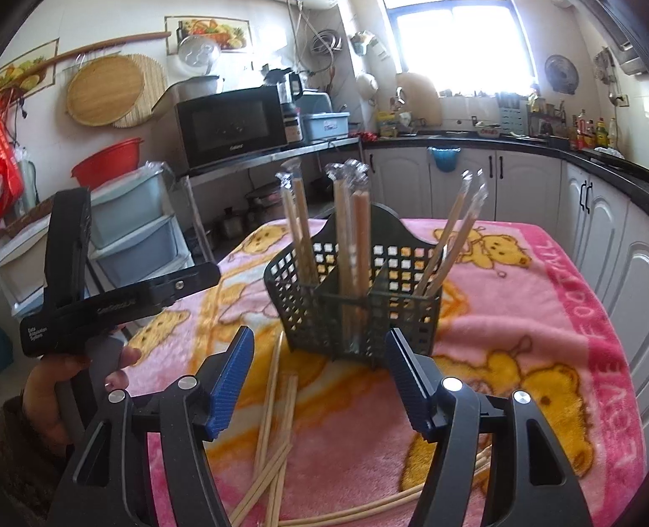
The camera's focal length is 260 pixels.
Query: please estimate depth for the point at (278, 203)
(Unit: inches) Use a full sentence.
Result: The camera sees the point at (278, 203) at a depth of 42.9 in.
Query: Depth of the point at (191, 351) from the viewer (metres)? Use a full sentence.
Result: The range from the camera to the point at (191, 351) is 0.336 m.
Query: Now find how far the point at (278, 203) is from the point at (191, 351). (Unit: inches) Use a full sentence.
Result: The distance from the point at (191, 351) to the point at (278, 203) is 33.5 in.
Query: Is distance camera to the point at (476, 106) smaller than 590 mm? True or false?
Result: false
